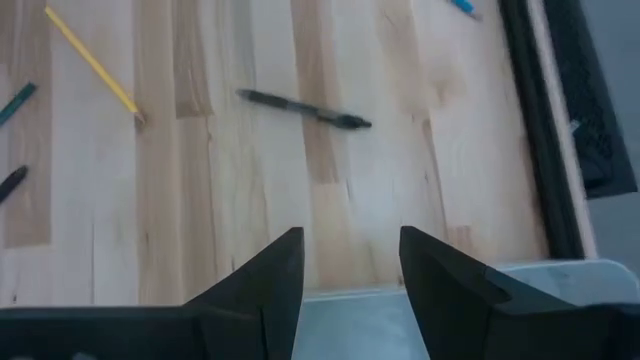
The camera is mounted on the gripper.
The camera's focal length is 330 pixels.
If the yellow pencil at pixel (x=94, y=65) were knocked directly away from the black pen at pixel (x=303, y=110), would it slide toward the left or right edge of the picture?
Left.

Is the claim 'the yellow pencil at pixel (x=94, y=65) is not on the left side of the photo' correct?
No.

